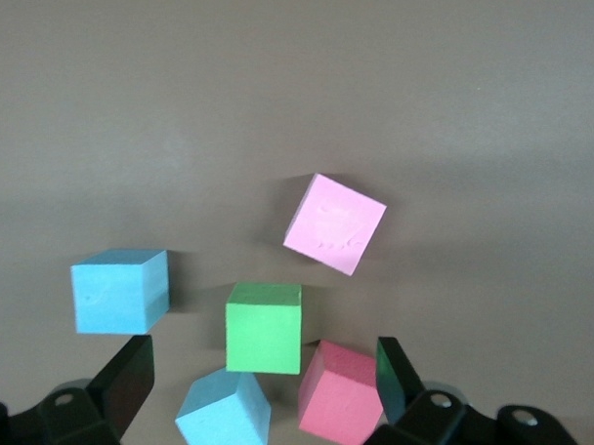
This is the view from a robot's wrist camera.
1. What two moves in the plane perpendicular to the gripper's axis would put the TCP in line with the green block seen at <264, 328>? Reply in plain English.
It's 0.010 m to the left and 0.044 m down.
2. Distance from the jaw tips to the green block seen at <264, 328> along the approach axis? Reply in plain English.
About 0.145 m, forward only.
